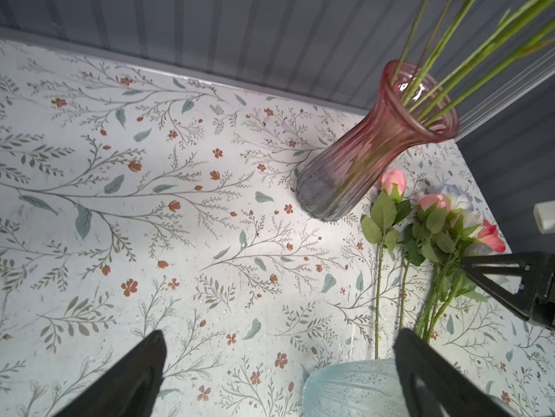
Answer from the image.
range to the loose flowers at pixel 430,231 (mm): 449
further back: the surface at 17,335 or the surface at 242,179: surface at 242,179
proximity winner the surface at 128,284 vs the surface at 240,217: surface at 128,284
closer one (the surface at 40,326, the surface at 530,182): surface at 40,326
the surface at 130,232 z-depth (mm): 288
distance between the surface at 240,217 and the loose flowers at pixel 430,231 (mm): 366
